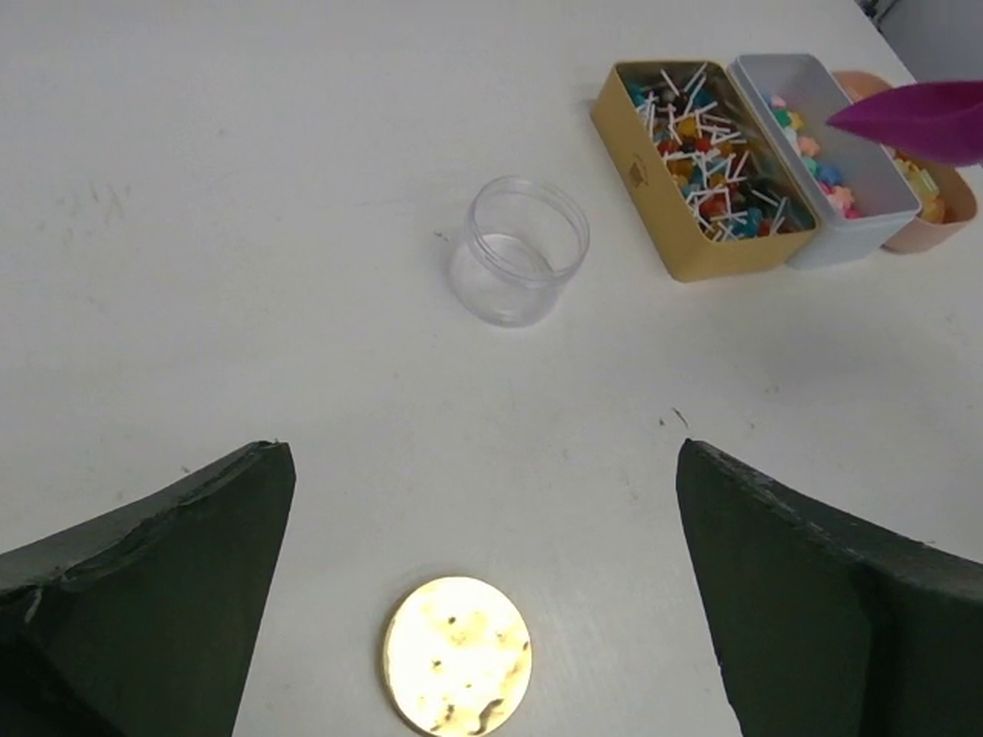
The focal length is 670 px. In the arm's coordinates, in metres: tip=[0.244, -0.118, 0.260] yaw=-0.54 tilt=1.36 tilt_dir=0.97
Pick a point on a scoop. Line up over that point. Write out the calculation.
Scoop: at (951, 122)
Going straight down, the gripper lands at: (366, 608)
Offset right in the picture: about 0.293 m
Offset up in the picture: about 0.252 m
Picture right, in the arm's axes = (cos(yaw), sin(yaw)) = (cos(-0.54), sin(-0.54)) = (0.858, -0.514)
Picture up, in the arm's axes = (-sin(yaw), cos(yaw)) = (0.514, 0.858)
Move = offset right * picture right + offset up * picture up = 0.293 * (0.858, -0.514) + 0.252 * (0.514, 0.858) = (0.381, 0.066) m
Target = tip + move = (0.244, -0.118) + (0.381, 0.066) = (0.625, -0.052) m
Distance to move = sqrt(0.381^2 + 0.066^2) = 0.387 m
Lined up to begin with (within 0.02 m)? 0.387 >= 0.02, so no
